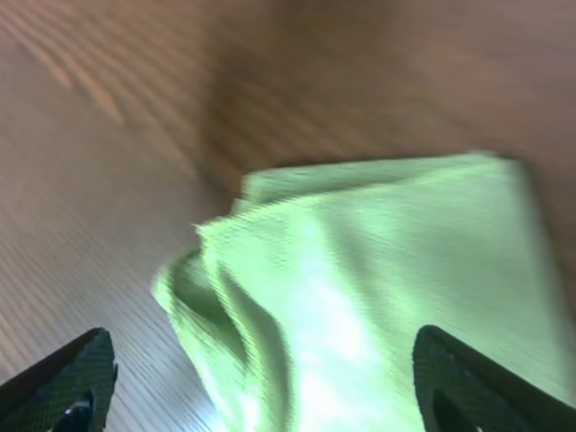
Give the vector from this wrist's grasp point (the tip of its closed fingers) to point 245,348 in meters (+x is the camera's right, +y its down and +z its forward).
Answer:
(-0.011, 0.024, 0.076)

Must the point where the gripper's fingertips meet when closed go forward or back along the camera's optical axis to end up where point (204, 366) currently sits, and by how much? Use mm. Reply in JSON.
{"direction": "forward", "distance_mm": 76}

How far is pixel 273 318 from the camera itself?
175 millimetres

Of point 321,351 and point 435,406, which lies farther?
point 321,351

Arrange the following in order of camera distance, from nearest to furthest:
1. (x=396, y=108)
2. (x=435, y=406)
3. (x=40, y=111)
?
1. (x=435, y=406)
2. (x=396, y=108)
3. (x=40, y=111)

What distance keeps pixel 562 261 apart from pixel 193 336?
0.564ft

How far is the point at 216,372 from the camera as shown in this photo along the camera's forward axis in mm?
169

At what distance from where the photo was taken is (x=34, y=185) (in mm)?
272

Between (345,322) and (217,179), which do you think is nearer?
(345,322)

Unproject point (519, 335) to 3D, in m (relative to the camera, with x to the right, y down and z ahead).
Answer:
(0.098, 0.051, 0.173)

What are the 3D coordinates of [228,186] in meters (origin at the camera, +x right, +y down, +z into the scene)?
(-0.036, -0.018, 0.234)

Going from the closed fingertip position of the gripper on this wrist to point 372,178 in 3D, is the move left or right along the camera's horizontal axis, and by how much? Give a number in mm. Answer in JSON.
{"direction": "right", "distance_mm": 51}

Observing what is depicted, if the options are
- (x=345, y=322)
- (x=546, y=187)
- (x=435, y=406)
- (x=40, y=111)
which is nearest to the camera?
(x=435, y=406)

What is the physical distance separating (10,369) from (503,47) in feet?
1.188

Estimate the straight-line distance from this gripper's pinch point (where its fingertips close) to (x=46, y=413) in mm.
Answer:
46

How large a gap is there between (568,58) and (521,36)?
0.024 meters

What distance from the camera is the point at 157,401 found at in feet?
0.734

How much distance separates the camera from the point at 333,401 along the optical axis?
174 mm

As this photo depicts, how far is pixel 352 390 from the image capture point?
17.3 centimetres

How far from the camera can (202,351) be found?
0.170 metres

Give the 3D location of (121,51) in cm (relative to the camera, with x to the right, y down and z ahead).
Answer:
(-12.0, -11.9, 27.1)

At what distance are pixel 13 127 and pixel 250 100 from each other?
19.6cm

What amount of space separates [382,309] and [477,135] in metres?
0.104

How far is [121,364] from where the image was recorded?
233mm

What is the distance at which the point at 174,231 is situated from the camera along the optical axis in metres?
0.238

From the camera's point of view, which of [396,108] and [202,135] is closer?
[396,108]

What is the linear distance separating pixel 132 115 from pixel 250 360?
184 millimetres
